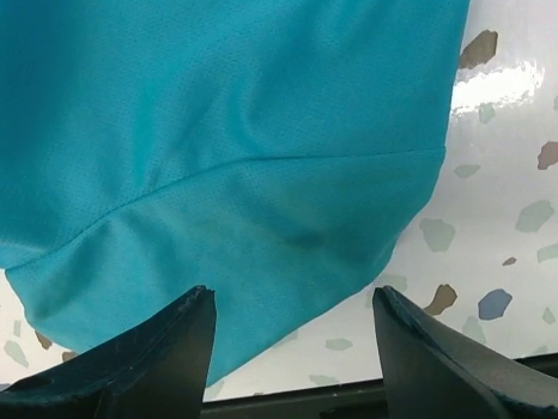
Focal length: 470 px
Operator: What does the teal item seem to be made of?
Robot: It seems to be made of soft fabric.
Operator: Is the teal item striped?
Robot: No, it is a plain teal colour.
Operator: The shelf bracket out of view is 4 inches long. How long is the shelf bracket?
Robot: The shelf bracket is 4 inches long.
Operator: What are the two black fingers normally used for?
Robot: Gripping and picking up things
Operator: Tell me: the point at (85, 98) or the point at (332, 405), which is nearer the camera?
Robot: The point at (85, 98)
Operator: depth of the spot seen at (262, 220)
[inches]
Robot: 6.9 inches
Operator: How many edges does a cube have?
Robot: Twelve edges
